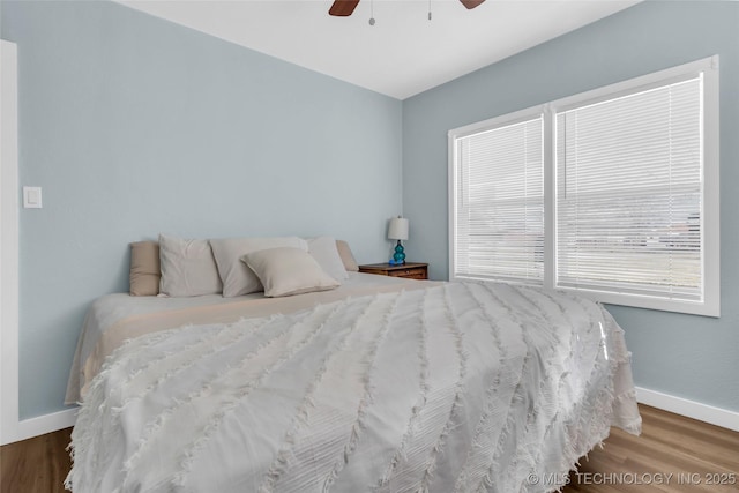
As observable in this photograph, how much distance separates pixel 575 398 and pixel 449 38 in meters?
2.64

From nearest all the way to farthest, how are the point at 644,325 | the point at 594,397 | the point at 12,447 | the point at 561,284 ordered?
the point at 594,397 → the point at 12,447 → the point at 644,325 → the point at 561,284

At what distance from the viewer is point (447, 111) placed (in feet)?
12.2

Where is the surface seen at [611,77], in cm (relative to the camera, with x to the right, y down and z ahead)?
(170, -118, 260)

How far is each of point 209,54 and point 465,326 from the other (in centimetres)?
272

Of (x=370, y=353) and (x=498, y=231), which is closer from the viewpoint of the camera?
(x=370, y=353)

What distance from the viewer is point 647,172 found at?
2455mm

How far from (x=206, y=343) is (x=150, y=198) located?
174 cm

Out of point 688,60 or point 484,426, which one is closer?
point 484,426

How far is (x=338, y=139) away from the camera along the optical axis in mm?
3605

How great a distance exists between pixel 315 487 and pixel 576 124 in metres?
3.02

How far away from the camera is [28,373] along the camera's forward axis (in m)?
2.13

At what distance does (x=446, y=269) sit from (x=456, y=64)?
193 centimetres

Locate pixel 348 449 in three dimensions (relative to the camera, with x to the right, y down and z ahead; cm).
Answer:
(-4, 42, 76)

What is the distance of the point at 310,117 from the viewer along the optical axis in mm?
3373

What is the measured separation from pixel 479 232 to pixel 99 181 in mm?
3027

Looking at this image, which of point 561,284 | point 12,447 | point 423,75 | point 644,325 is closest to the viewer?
point 12,447

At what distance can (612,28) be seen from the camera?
2.58 metres

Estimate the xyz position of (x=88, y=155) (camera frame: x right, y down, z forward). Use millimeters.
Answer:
(-1730, -561, 2273)

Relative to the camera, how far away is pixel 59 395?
222cm

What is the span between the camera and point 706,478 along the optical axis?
65.4 inches

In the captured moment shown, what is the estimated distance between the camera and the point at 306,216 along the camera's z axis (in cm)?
335

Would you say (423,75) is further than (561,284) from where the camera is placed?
Yes
